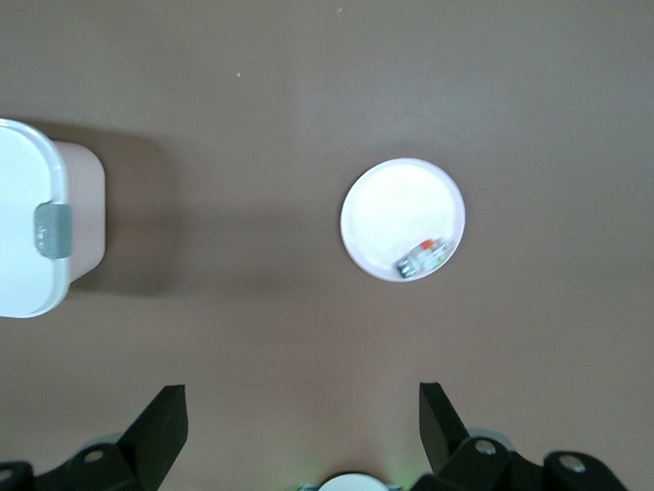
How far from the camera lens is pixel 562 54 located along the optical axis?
0.55m

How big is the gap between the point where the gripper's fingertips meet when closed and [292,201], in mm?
462

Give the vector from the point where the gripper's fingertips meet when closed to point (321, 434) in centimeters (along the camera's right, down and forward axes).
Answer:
(-0.3, 26.9, 52.8)

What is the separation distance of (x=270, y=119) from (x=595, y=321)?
1.990 ft

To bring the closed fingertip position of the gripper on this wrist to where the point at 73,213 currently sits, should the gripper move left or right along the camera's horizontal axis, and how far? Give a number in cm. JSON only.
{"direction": "left", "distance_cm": 30.8}

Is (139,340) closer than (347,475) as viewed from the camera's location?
Yes

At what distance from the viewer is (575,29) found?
0.55 m

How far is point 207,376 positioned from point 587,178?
0.68 m

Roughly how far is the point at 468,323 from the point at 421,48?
1.394ft

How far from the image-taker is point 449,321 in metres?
0.64

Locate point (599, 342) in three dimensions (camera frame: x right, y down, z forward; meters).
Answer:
(0.444, 0.156, 0.644)

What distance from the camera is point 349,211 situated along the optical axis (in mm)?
598

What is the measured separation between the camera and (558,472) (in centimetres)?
9.3

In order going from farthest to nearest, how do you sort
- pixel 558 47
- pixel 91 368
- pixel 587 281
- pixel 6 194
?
pixel 91 368 > pixel 587 281 > pixel 558 47 > pixel 6 194

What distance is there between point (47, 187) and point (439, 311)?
1.846 ft

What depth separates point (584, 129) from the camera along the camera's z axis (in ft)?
1.88

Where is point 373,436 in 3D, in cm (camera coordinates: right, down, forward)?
(7.7, 33.2, 69.1)

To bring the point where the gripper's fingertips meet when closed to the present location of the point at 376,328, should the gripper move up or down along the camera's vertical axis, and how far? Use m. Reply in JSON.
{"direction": "down", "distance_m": 0.074}

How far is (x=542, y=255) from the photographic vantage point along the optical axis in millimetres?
615

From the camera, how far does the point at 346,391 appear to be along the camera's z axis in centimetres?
67.2

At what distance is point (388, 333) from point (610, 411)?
1.344 ft

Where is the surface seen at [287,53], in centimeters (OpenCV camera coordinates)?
(-5.9, -27.5, 56.0)

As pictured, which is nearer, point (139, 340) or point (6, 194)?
point (6, 194)

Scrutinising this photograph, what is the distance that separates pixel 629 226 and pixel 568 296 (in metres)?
0.14

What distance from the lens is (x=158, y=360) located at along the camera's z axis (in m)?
0.67

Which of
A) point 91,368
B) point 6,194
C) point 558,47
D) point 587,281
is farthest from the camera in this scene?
point 91,368

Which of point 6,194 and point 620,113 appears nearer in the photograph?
point 6,194
